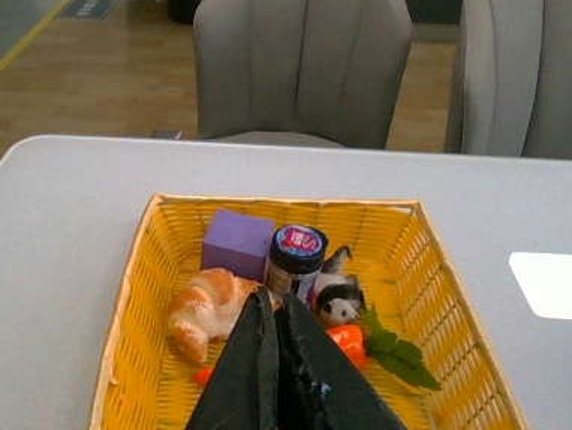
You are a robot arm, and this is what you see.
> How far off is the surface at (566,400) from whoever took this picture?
The depth is 52.8 centimetres.
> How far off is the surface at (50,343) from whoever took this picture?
The depth is 52.4 centimetres.
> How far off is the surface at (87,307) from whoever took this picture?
The depth is 56.5 centimetres.
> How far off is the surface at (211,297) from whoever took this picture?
The depth is 50.7 centimetres.
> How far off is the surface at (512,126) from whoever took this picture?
The depth is 117.8 centimetres.
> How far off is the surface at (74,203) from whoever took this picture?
The depth is 71.0 centimetres.
